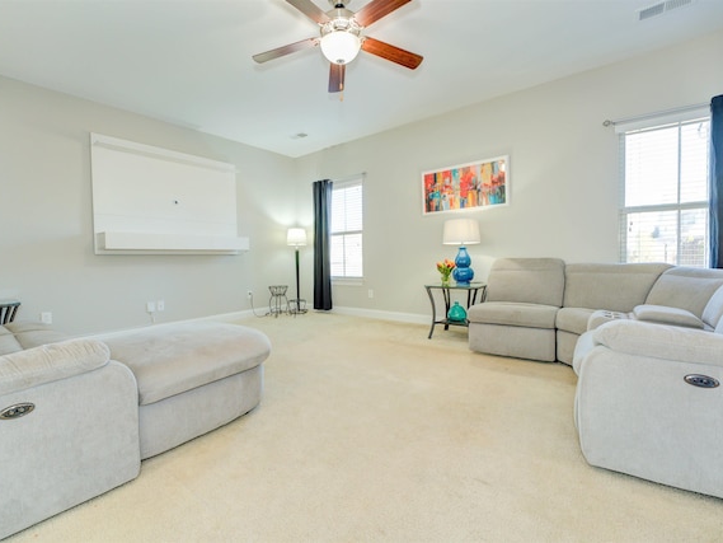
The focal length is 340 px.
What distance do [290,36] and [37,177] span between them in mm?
3027

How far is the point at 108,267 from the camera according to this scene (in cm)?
391

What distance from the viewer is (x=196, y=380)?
168 centimetres

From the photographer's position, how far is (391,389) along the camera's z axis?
8.04 ft

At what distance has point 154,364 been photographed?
160cm

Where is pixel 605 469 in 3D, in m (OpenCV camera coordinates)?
(1.09, 0.89, 1.55)

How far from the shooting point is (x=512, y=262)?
377 cm

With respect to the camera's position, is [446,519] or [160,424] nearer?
[446,519]

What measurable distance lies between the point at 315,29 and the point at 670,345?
3.16m

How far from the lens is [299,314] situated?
562 centimetres

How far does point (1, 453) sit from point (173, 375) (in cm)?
60

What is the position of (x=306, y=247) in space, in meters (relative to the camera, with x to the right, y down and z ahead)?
(-1.02, -0.44, 6.13)

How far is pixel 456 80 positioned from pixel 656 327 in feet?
10.4

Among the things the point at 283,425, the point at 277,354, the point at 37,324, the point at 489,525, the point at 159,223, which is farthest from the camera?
the point at 159,223

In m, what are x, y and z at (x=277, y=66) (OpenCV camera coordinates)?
(-0.82, -1.99, 3.23)

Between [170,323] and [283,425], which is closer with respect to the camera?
[283,425]

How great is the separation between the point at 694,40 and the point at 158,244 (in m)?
5.80

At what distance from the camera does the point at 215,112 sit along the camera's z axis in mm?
4166

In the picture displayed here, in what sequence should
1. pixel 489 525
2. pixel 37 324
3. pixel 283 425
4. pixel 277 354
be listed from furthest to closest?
pixel 277 354
pixel 37 324
pixel 283 425
pixel 489 525

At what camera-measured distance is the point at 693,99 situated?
3105mm

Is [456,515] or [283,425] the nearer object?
[456,515]

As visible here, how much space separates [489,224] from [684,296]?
6.32ft

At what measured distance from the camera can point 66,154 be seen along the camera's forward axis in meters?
3.57
